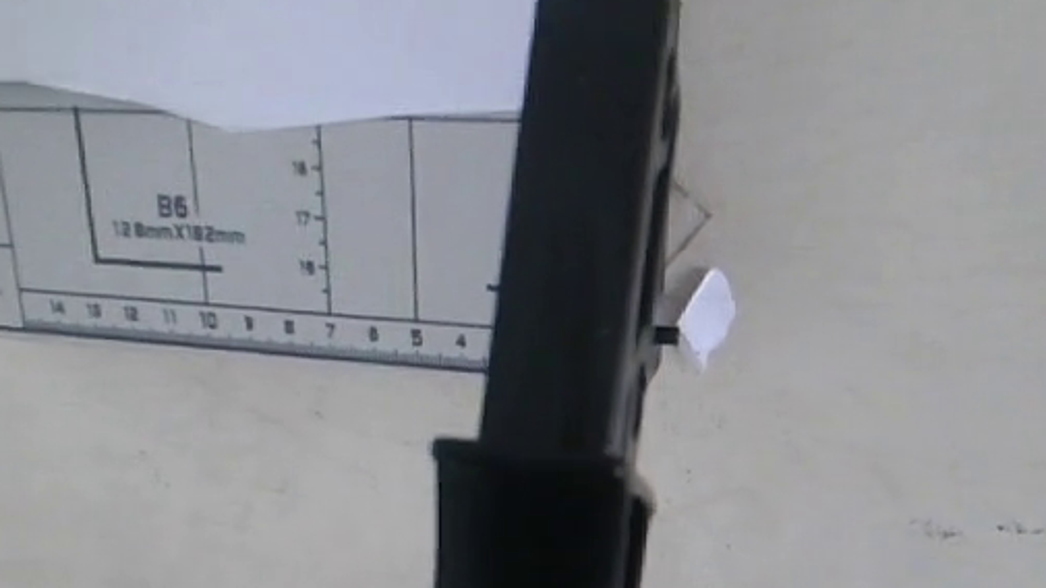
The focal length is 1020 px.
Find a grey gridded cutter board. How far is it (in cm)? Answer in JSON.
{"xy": [61, 212], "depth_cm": 23.5}
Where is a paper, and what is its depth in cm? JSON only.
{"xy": [226, 56], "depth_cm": 21.1}
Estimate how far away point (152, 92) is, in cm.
21.8
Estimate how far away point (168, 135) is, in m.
0.221
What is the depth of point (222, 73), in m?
0.213
